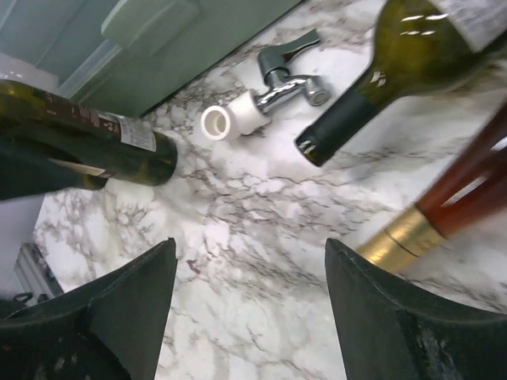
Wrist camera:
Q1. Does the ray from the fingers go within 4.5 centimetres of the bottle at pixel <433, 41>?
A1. no

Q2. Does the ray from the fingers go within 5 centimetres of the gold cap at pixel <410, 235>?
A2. no

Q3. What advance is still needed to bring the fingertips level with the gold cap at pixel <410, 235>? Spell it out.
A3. three centimetres

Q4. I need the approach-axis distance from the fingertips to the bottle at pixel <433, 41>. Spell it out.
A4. eleven centimetres

